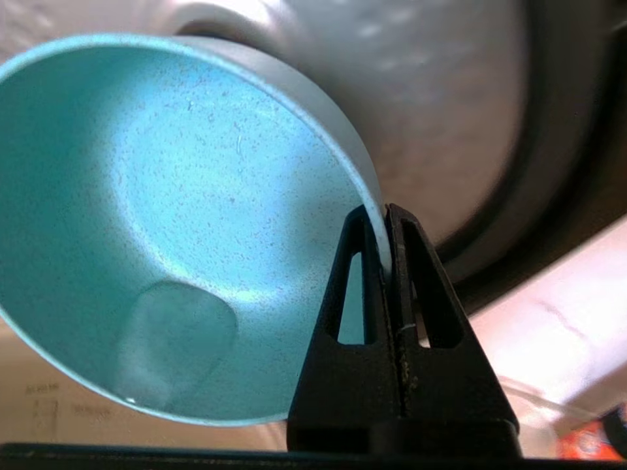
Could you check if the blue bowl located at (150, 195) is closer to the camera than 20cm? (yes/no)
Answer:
Yes.
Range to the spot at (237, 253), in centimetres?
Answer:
18.0cm.
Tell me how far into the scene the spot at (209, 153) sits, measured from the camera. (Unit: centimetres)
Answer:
15.7cm.
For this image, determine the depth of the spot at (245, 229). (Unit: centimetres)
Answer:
17.4cm.
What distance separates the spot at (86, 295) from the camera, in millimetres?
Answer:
156mm.
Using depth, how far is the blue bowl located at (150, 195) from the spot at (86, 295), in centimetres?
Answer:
4.3cm.
